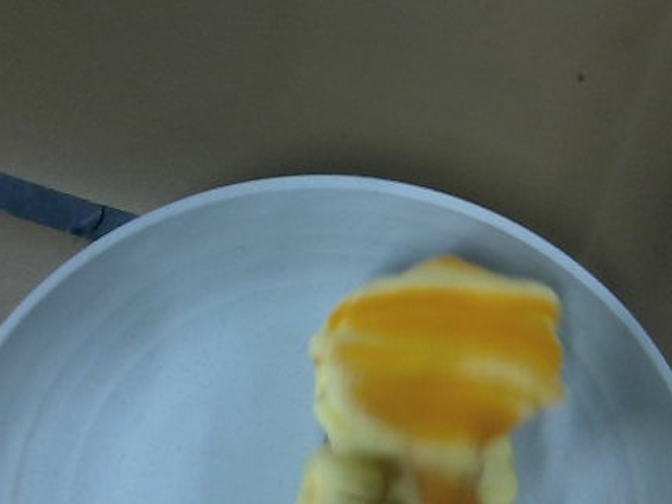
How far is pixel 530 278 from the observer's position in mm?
185

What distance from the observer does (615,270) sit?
197mm

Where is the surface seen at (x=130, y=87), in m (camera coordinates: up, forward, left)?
(0.043, 0.197, 0.053)

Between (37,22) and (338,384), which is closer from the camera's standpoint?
(338,384)

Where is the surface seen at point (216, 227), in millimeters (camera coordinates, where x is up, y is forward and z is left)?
(6, 179, 29)

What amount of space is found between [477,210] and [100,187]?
9.8 centimetres

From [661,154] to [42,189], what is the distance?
16.4cm

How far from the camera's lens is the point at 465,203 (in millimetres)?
179

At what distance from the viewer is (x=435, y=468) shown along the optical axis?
157mm

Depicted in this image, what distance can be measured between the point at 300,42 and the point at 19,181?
0.082 meters

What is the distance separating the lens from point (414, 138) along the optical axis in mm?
196

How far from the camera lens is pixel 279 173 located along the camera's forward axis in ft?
0.647

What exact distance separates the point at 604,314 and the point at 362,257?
6.2cm

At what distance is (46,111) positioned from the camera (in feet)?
0.646

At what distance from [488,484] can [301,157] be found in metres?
0.095

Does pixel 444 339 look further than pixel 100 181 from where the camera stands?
No

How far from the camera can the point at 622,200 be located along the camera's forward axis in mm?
196

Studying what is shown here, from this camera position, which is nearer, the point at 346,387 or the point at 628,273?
the point at 346,387

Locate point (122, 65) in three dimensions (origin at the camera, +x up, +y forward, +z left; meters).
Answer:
(0.048, 0.196, 0.055)

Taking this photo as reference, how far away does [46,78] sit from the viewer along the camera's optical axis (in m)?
0.197
